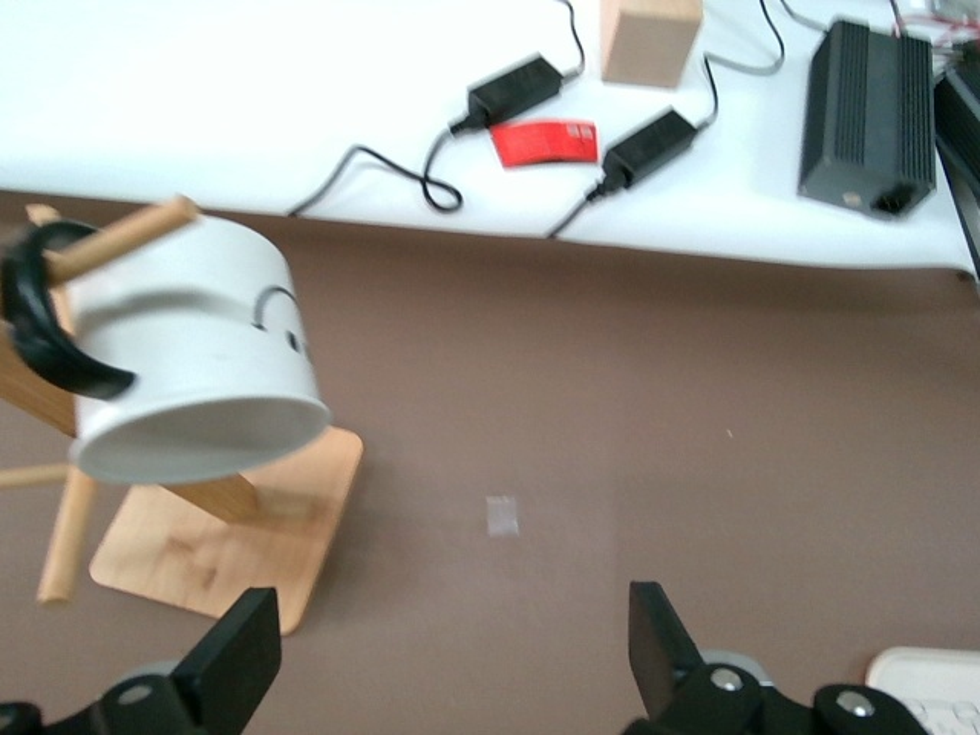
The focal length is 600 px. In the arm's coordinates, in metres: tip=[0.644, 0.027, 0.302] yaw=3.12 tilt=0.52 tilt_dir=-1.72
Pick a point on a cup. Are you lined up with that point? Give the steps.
Cup: at (193, 360)
Where the gripper would land: (456, 627)
Offset right in the image: about -0.096 m
Offset up in the image: about 0.082 m
Image right, in the arm's axes = (cos(yaw), sin(yaw)) = (cos(3.12), sin(3.12)) = (-1.000, 0.022)
Image up, in the arm's axes = (-sin(yaw), cos(yaw)) = (-0.022, -1.000)
Move = offset right * image right + offset up * image up = -0.096 * (-1.000, 0.022) + 0.082 * (-0.022, -1.000) = (0.094, -0.084) m
New position = tip + move = (0.644, 0.027) + (0.094, -0.084) = (0.738, -0.057) m
Length of the move = sqrt(0.094^2 + (-0.084)^2) = 0.126 m
Lined up (within 0.02 m)? 0.126 >= 0.02, so no
